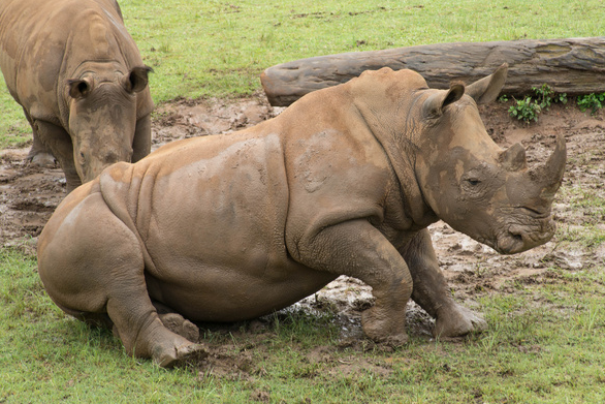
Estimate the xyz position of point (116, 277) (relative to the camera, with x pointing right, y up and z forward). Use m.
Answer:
(-1.13, -0.46, 10.16)

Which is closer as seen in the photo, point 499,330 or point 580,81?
point 499,330

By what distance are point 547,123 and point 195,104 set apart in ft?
15.6

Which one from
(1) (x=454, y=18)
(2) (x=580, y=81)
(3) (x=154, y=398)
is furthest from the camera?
(1) (x=454, y=18)

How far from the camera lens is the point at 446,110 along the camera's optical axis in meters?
9.88

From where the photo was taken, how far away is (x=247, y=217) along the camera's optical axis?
10.1m

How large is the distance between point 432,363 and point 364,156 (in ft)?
4.20

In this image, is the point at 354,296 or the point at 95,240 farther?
the point at 354,296

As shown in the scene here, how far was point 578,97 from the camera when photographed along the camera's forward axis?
18523 millimetres

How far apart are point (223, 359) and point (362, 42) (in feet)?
44.8

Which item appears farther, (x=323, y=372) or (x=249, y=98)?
(x=249, y=98)

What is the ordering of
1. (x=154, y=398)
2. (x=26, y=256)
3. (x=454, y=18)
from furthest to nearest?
(x=454, y=18) > (x=26, y=256) > (x=154, y=398)

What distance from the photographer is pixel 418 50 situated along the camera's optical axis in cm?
1809

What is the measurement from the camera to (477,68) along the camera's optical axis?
1793 centimetres

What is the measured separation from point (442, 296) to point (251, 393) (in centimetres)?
200

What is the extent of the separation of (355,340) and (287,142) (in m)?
1.31

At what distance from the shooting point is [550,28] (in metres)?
23.0

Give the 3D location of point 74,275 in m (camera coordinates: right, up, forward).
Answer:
(-1.38, -0.45, 10.21)

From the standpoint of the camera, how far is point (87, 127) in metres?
14.0

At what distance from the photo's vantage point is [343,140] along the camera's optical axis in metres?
10.0

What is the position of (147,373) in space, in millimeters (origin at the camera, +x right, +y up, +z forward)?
(-908, -1002, 9813)

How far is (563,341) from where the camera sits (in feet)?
33.5

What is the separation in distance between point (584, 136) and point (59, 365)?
8702 mm
